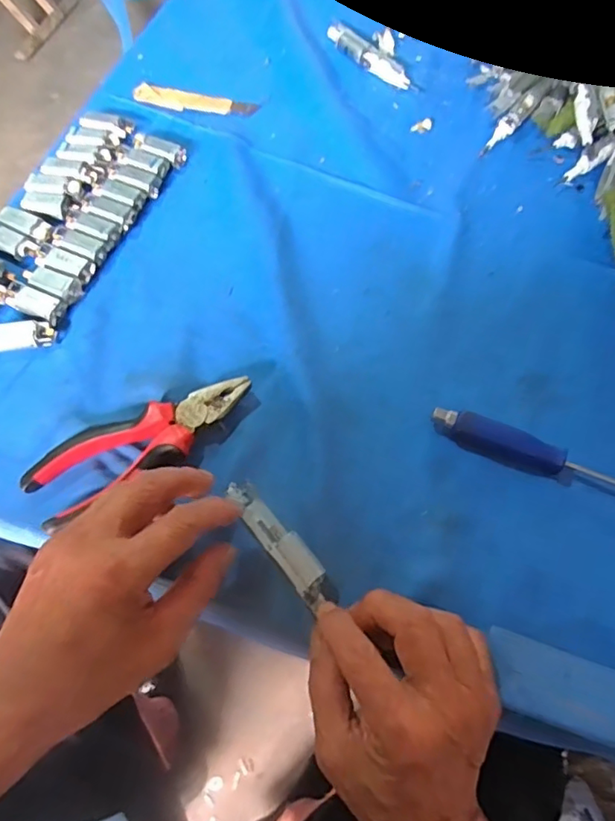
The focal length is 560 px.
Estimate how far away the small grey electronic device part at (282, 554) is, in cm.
35.2
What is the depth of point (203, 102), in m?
0.532
